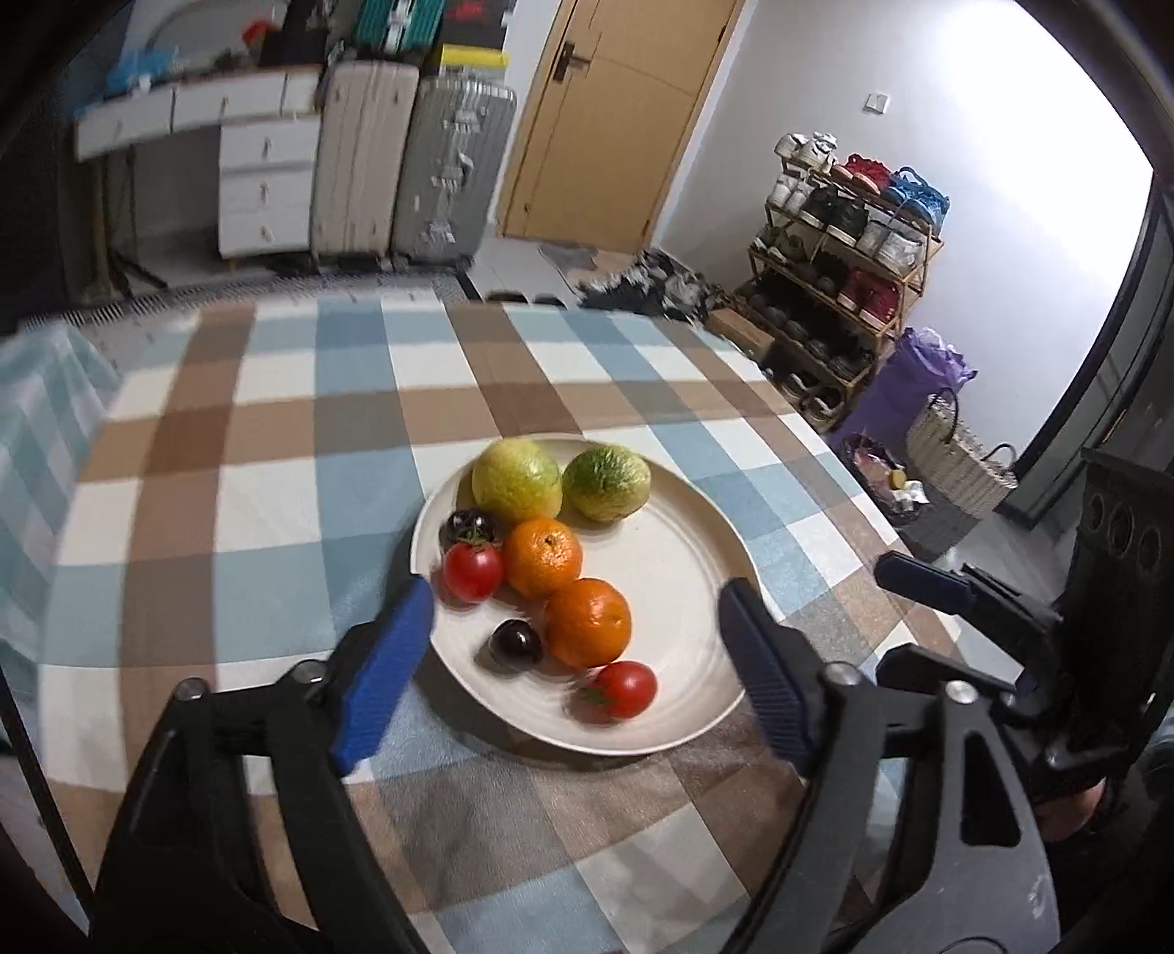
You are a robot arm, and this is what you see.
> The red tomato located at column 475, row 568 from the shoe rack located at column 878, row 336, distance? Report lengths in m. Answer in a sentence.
The red tomato located at column 475, row 568 and the shoe rack located at column 878, row 336 are 1.576 meters apart.
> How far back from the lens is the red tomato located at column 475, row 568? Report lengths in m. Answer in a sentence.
Relative to the camera, the red tomato located at column 475, row 568 sits at a depth of 0.204 meters.
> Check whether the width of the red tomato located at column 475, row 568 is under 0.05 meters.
Yes.
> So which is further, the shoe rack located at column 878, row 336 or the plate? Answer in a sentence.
Between the shoe rack located at column 878, row 336 and the plate, the object deeper in the scene is the shoe rack.
